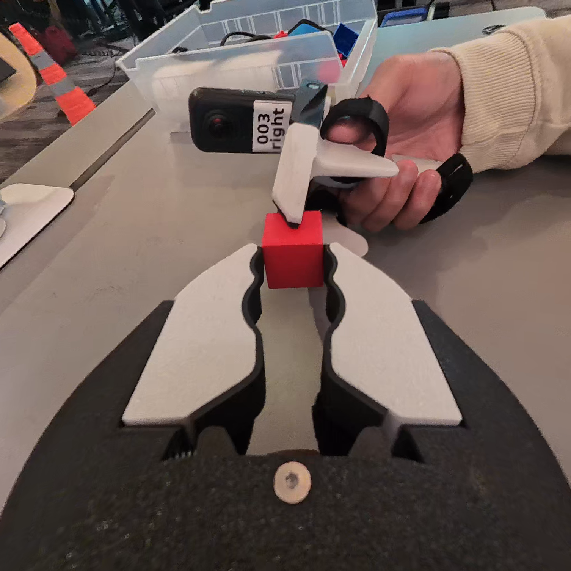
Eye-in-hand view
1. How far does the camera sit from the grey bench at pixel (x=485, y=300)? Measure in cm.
~20.4 cm
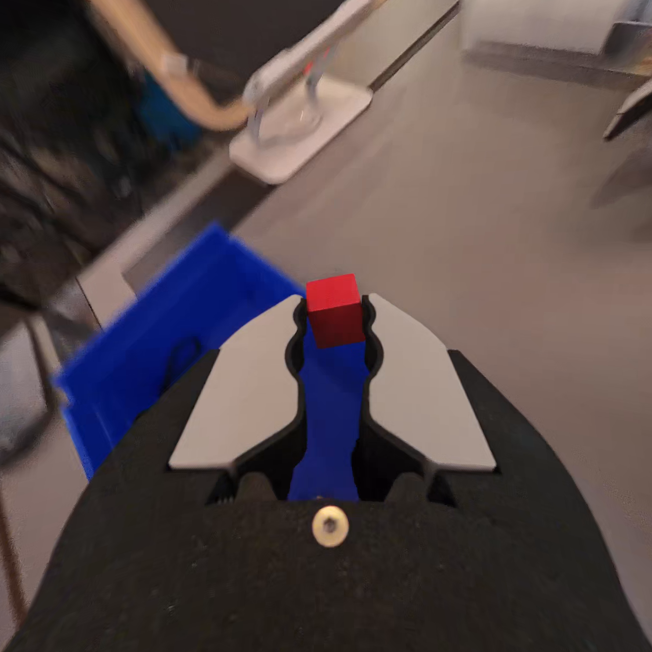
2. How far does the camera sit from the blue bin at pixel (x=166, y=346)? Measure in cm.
~34.3 cm
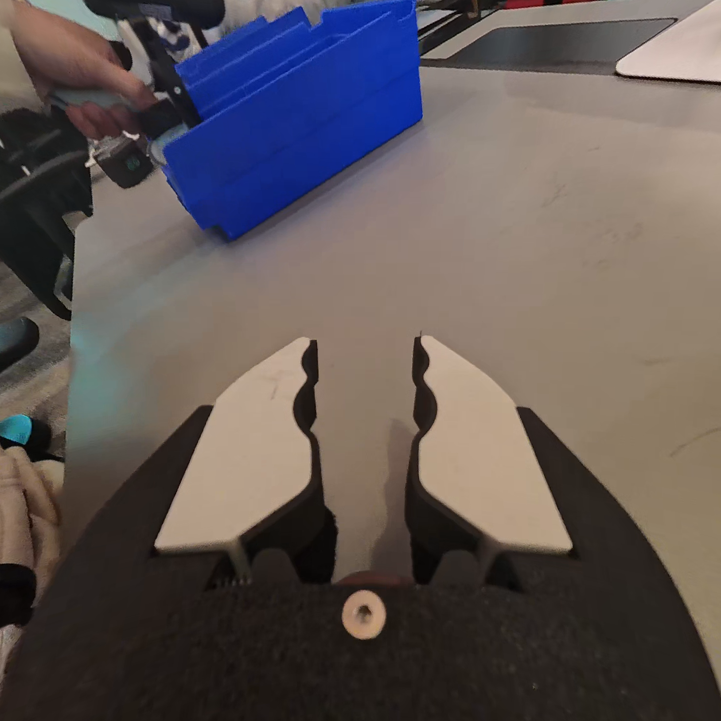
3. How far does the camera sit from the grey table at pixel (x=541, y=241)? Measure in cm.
~23.9 cm
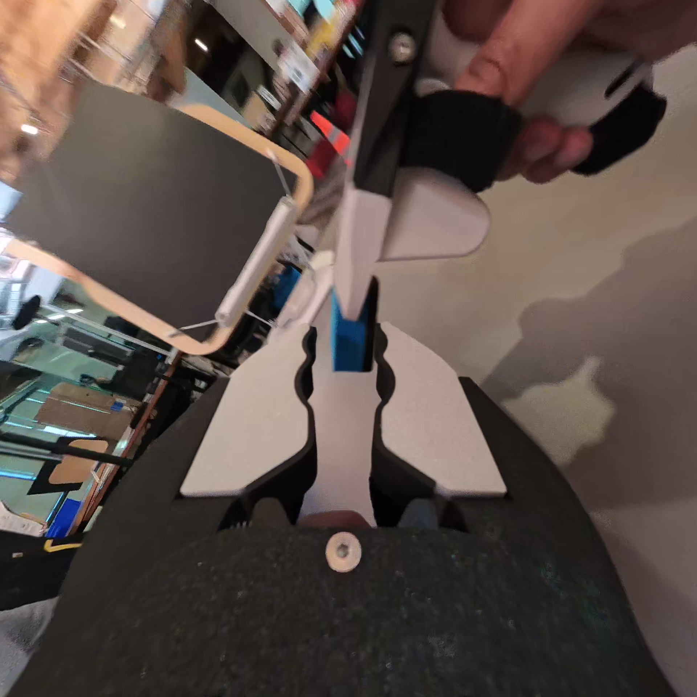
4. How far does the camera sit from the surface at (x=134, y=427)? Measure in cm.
~205.5 cm
